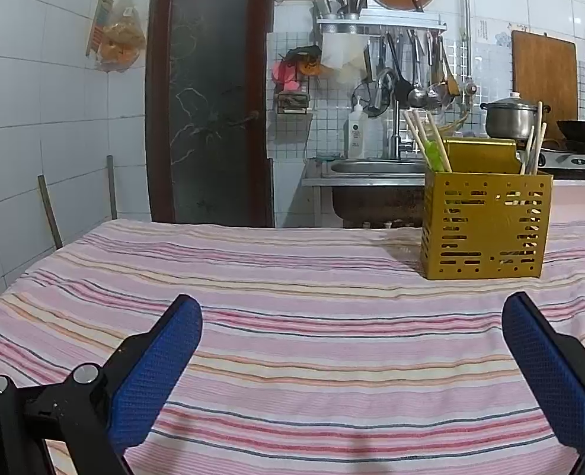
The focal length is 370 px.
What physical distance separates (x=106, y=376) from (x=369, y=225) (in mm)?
1255

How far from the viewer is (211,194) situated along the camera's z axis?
1.801 m

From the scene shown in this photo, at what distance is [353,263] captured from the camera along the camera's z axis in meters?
0.463

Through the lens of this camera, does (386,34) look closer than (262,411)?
No

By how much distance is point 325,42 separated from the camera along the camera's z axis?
53.48 inches

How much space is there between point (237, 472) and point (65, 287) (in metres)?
0.309

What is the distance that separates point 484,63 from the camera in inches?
57.01

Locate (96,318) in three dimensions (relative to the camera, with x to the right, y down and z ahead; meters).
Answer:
(-0.198, 0.085, 0.324)

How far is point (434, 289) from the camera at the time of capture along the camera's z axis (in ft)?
1.246

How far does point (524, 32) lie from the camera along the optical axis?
1.363m

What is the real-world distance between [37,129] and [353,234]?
1344 mm

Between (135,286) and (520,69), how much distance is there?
6.181ft

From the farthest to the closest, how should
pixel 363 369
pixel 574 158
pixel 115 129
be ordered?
pixel 115 129 → pixel 574 158 → pixel 363 369

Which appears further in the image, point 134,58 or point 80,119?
point 134,58

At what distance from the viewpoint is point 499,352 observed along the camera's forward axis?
0.258m

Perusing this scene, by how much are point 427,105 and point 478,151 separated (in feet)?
4.003

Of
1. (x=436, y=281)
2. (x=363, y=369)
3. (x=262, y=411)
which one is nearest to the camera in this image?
(x=262, y=411)

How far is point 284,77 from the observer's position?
1.537m

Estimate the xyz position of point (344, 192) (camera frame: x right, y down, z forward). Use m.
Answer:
(0.175, -0.153, 1.221)

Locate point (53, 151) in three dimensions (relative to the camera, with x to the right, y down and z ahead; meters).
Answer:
(-1.034, -0.319, 1.284)

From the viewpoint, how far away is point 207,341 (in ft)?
1.010

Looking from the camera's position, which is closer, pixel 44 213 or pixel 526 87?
pixel 44 213

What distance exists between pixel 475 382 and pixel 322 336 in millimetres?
136
